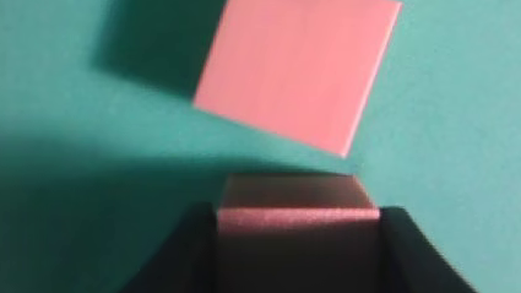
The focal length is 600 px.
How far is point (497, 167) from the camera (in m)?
0.14
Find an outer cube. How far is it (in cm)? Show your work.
Pixel: (298, 235)
Opposite edges: (218, 271), (378, 271)
Size in the image = 378 - 218 = 160 px
Physical size ~ 2.9 cm
Distance from the camera = focal length * physical size / size in the image = 600 * 2.9 / 160 = 10.9 cm
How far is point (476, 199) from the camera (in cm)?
14.2
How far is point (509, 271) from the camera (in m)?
0.14
